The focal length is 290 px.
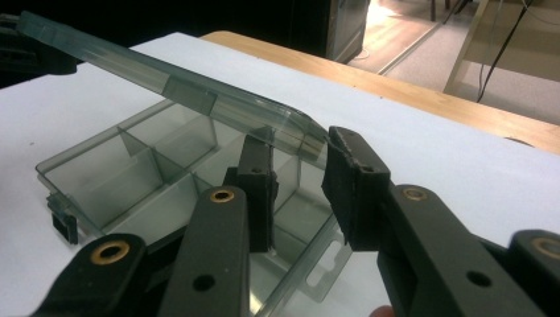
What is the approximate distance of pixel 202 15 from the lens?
91.2 cm

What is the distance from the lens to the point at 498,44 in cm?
118.8

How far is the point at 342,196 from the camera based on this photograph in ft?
0.290

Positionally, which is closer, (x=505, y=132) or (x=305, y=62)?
(x=505, y=132)

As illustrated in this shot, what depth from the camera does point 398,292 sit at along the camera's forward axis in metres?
0.070

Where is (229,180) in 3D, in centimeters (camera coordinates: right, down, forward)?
(-1.5, 0.7, 8.6)

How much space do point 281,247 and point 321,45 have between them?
1.522 metres

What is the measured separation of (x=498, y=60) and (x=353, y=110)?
1253 mm

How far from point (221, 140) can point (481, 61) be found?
143.3 centimetres

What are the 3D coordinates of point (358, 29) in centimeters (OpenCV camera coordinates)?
(51.2, -83.2, 185.1)

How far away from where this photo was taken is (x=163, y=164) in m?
0.223

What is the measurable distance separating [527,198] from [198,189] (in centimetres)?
26.3

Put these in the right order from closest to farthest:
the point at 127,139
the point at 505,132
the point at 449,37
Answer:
the point at 127,139, the point at 505,132, the point at 449,37

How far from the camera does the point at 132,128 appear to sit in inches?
9.96

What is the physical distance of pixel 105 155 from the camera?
24.1 cm

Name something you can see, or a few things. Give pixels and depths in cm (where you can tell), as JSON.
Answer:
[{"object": "lid", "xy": [178, 82]}, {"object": "open tray", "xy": [132, 164], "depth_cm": 21.6}]

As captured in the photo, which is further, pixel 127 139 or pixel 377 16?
pixel 377 16

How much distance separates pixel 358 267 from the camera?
0.193m
